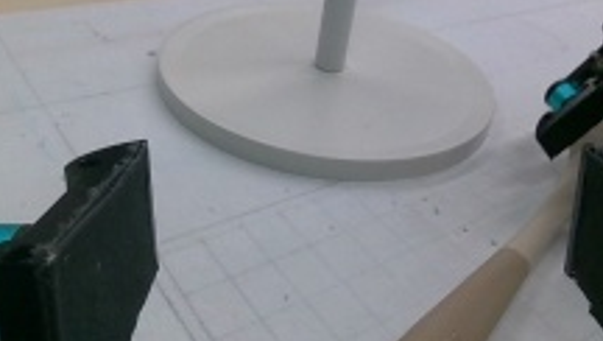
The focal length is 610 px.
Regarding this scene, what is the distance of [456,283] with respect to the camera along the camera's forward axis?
257 millimetres

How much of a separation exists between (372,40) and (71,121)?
0.691 ft

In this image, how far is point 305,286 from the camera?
24.6 cm

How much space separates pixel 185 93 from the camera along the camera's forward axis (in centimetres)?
33.4

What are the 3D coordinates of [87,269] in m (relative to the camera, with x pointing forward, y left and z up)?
(0.075, 0.026, -0.012)

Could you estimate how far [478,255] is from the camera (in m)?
0.27

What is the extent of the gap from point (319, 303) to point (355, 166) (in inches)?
3.39

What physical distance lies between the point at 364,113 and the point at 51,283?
284 millimetres

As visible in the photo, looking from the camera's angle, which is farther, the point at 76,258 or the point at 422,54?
the point at 422,54

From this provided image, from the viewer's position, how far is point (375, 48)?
41.2cm

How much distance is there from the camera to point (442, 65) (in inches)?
15.97

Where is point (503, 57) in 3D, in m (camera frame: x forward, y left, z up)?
(0.459, -0.155, 0.086)

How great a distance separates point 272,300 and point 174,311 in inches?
1.47

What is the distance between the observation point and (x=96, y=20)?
426 mm

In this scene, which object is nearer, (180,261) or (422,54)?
(180,261)

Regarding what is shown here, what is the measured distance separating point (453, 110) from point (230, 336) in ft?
0.66

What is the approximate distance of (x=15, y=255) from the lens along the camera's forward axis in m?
0.07

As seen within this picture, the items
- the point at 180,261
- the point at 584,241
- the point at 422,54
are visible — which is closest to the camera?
the point at 584,241

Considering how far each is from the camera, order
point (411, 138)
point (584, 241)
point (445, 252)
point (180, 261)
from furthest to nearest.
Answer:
point (411, 138) → point (445, 252) → point (180, 261) → point (584, 241)

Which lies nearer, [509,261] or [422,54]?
[509,261]

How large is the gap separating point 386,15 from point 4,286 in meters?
0.47

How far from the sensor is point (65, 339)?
7.0 centimetres

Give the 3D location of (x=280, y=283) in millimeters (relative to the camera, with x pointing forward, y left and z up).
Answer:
(245, 8, -45)
